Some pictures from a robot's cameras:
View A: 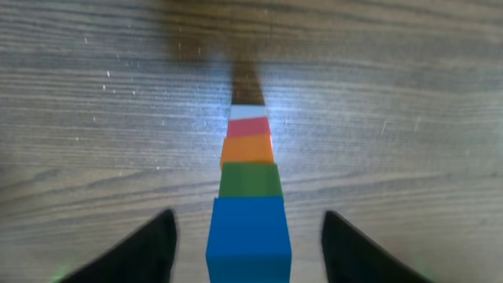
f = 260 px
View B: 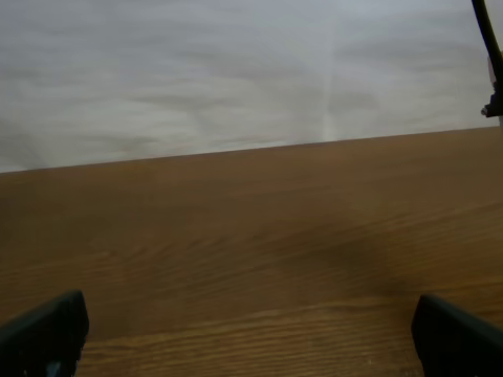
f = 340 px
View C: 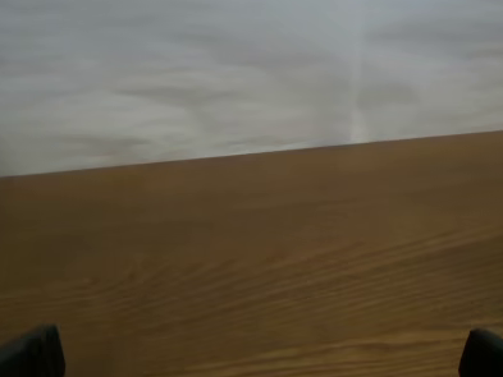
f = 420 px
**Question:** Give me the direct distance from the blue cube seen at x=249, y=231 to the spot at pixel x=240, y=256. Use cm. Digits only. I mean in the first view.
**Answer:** 0.9

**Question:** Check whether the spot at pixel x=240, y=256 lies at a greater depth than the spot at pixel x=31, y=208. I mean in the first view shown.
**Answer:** No.

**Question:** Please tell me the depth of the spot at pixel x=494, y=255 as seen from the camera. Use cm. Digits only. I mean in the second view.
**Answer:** 37.7

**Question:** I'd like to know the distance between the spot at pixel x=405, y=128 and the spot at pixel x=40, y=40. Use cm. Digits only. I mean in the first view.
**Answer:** 26.5

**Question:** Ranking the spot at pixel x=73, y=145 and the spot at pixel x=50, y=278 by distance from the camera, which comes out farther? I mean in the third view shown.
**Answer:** spot at pixel x=73, y=145

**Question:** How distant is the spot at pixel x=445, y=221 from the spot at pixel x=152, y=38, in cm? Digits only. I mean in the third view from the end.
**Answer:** 30.9

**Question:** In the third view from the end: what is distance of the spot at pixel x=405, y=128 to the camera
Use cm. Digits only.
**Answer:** 20.2

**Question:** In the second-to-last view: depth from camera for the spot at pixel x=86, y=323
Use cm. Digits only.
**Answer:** 10.0

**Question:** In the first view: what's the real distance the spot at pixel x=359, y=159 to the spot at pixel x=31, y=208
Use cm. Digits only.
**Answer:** 29.2

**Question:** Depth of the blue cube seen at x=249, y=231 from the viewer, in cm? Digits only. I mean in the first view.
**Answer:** 8.4

